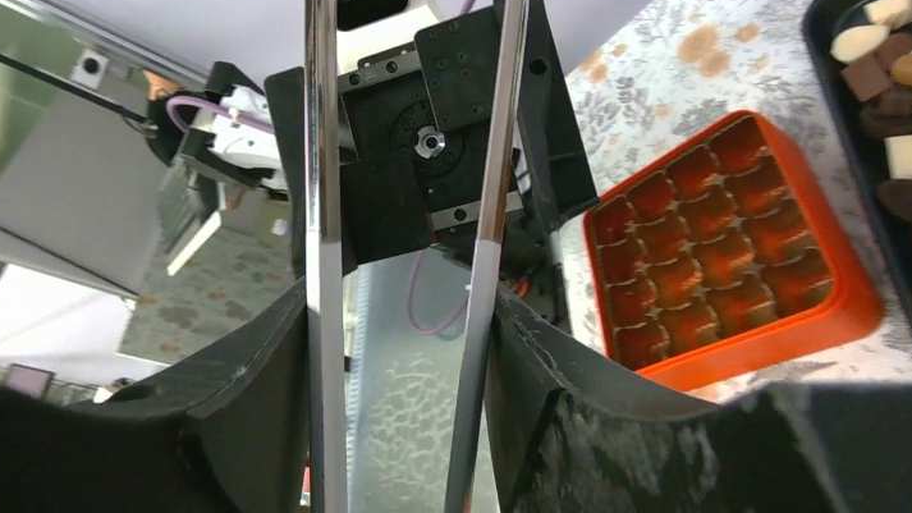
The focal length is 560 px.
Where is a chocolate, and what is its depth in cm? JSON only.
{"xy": [906, 196], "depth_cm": 35.6}
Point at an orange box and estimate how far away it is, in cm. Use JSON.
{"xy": [736, 289], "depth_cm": 41.1}
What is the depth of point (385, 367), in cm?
89.8
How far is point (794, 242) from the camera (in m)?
0.392
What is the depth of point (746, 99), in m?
0.513
